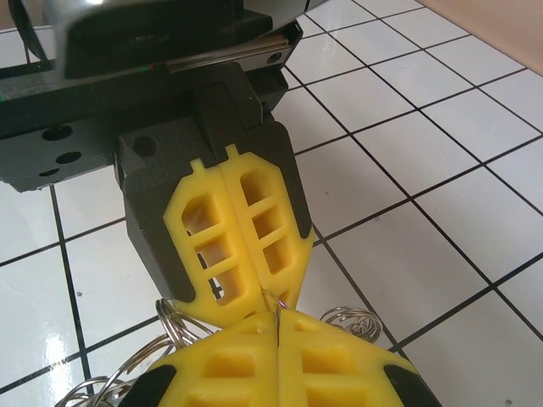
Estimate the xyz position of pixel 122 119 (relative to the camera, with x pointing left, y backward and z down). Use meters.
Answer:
(0.040, -0.089, -0.024)

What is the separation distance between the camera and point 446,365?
23.4 centimetres

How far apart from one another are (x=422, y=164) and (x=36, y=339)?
370 millimetres

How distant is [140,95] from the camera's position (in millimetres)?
88

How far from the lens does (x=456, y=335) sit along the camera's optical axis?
246mm

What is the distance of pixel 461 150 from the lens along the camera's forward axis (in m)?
0.360

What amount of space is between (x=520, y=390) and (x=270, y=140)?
0.253 m

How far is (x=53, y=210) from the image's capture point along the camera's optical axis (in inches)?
11.88

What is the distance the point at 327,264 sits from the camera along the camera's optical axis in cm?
27.8

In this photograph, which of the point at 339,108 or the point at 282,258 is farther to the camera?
the point at 339,108

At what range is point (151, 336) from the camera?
0.789ft

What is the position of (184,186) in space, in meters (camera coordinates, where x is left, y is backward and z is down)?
(0.024, -0.094, -0.006)

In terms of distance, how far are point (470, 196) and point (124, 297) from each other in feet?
1.063

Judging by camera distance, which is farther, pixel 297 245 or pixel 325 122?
pixel 325 122

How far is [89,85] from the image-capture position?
8.4 cm

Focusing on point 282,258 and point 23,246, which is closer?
point 282,258

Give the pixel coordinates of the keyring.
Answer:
[352, 322]
